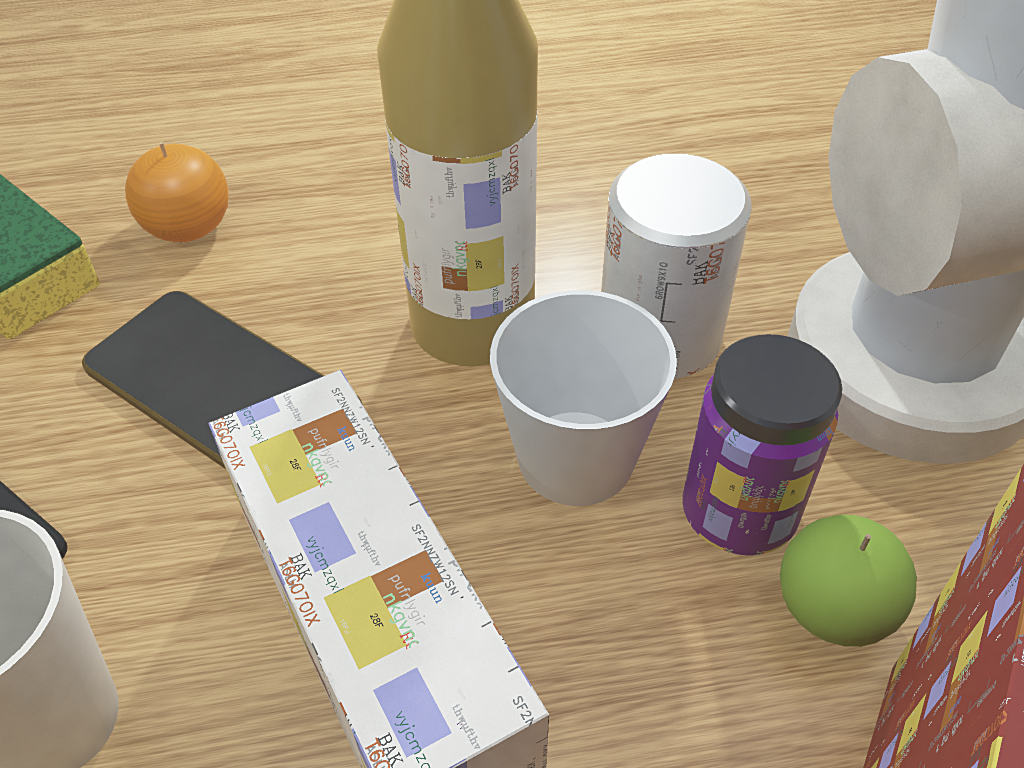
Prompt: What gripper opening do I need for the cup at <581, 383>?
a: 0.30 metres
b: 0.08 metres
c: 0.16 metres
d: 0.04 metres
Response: b

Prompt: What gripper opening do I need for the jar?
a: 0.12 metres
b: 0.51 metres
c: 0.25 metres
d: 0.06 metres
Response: d

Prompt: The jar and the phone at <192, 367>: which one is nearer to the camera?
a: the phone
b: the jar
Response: b

